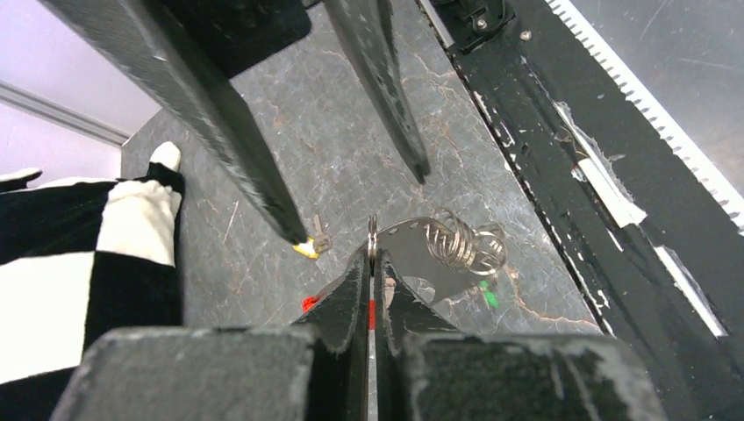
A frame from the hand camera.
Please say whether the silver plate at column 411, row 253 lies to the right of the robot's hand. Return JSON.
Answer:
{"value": true}
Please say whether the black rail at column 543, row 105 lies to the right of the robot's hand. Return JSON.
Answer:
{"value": true}
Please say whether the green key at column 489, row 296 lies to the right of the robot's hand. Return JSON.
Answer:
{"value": true}
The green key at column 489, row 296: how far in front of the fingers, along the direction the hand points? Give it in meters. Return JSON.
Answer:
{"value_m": 0.083}
